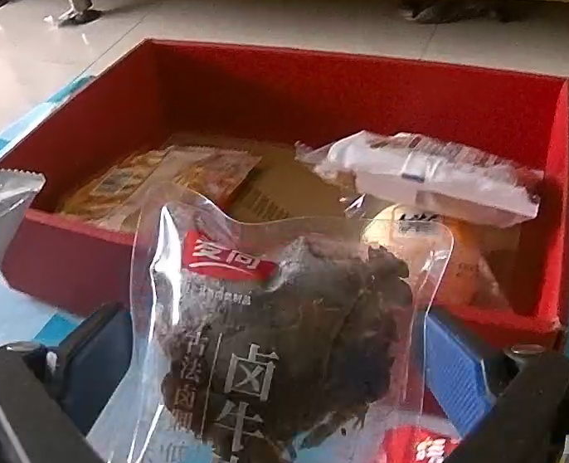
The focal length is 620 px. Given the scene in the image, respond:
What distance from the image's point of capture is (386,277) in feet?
0.471

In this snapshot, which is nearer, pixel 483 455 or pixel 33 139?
pixel 483 455

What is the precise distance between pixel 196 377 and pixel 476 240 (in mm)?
162

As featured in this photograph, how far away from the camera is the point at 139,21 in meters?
1.183

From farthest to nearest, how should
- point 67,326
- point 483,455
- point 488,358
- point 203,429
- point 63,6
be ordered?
point 63,6, point 67,326, point 203,429, point 488,358, point 483,455

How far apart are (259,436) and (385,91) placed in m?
0.272

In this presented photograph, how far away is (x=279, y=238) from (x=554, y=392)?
0.081 m

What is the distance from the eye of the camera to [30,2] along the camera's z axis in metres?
1.396

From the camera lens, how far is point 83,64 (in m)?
1.101

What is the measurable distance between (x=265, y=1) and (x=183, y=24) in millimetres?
164

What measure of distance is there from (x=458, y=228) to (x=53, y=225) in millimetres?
178

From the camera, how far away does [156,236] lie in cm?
15.3

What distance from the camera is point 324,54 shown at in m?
0.366

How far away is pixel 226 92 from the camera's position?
0.406m

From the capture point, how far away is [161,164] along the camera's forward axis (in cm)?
34.3

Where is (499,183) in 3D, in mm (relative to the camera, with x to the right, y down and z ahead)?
(88, -18, 244)

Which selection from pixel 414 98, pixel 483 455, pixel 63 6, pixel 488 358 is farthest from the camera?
pixel 63 6

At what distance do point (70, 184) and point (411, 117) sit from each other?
8.25 inches

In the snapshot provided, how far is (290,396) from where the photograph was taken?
134 millimetres

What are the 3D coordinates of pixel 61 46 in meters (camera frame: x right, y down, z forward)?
(-0.460, -0.376, 1.178)

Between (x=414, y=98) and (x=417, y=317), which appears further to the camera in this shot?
(x=414, y=98)

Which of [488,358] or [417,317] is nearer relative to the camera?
[488,358]

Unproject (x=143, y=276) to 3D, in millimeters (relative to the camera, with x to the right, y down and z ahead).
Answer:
(-34, 11, 150)
